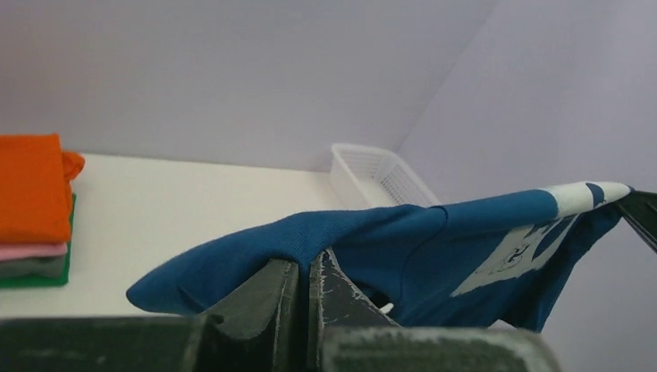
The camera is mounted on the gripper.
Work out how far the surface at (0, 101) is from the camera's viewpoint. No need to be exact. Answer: 62 cm
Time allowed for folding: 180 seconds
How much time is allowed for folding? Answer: The time allowed for folding is 180 seconds.
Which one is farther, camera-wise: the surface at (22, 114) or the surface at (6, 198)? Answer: the surface at (22, 114)
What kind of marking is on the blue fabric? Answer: A white printed patch with dark shapes
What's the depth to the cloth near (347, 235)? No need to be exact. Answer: 14 cm
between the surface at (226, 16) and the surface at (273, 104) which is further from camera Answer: the surface at (273, 104)
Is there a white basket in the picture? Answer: Yes, there is a white basket near the back of the table.
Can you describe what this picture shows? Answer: A gripper is holding up a blue garment with a white printed area above a white table, with a stack of folded cloths on the left and a white basket at the back.
